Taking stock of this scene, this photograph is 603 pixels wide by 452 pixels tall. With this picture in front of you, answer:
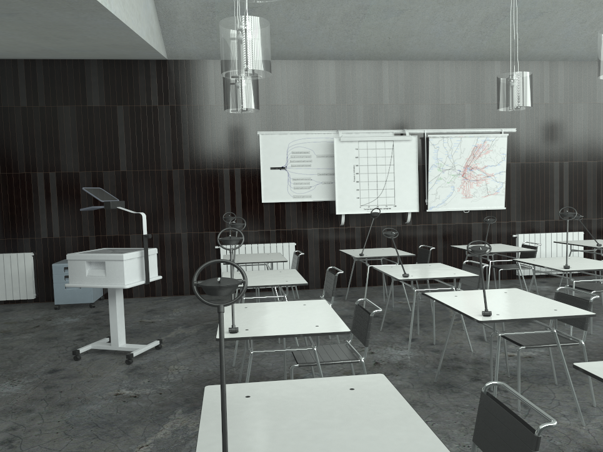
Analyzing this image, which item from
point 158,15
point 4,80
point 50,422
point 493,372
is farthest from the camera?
point 4,80

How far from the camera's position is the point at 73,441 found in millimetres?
3199

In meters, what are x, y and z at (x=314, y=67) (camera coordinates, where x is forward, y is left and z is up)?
(7.82, -0.19, 2.24)

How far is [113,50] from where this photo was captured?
6.42 m

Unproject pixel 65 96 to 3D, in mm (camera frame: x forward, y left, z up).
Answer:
(7406, 3155, 1732)

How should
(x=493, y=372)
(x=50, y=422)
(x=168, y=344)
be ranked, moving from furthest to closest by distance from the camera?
(x=168, y=344) → (x=493, y=372) → (x=50, y=422)

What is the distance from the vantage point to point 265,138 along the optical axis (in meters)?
7.72

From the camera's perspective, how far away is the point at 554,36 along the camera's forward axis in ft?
24.9

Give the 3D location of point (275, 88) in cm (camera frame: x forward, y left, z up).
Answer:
(776, 37, 193)

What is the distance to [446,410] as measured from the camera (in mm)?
3483

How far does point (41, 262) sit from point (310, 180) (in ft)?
12.5

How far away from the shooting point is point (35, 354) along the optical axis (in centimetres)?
498

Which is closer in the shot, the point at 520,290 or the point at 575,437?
the point at 575,437

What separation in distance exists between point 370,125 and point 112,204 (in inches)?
171

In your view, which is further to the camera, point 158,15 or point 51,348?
point 158,15

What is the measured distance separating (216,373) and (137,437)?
1.13 metres

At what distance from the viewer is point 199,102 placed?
7633 millimetres

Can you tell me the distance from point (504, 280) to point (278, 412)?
7145mm

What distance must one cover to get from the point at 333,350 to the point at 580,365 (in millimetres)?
1518

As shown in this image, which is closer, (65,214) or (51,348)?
(51,348)

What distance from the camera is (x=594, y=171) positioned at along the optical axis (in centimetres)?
840

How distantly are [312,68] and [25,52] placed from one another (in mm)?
3650

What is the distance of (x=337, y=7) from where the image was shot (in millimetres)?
6699
